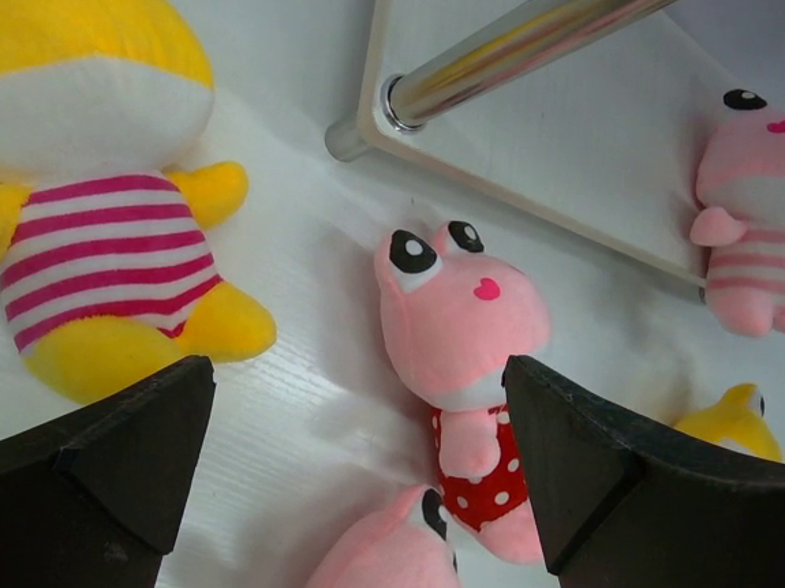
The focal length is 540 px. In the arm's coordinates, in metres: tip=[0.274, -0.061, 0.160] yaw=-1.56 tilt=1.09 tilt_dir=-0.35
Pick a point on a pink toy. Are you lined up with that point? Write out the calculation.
Pink toy: pixel (755, 167)
Going straight down, the gripper lands at: (243, 362)
Error right in the image ≈ 0.380 m
Error up in the image ≈ 0.143 m
Image right, in the arm's axes = (cos(yaw), sin(yaw)) = (cos(-1.56), sin(-1.56)) = (0.011, -1.000)
Image up, in the arm's axes = (-sin(yaw), cos(yaw)) = (1.000, 0.011)
Move = error right × image right + error up × image up = 0.380 × (0.011, -1.000) + 0.143 × (1.000, 0.011) = (0.147, -0.378) m
Target = tip + move = (0.274, -0.061) + (0.147, -0.378) = (0.421, -0.439) m
Distance to move = √(0.147² + (-0.378)²) = 0.406 m
Lined up (within 0.02 m)? 0.406 ≥ 0.02, so no
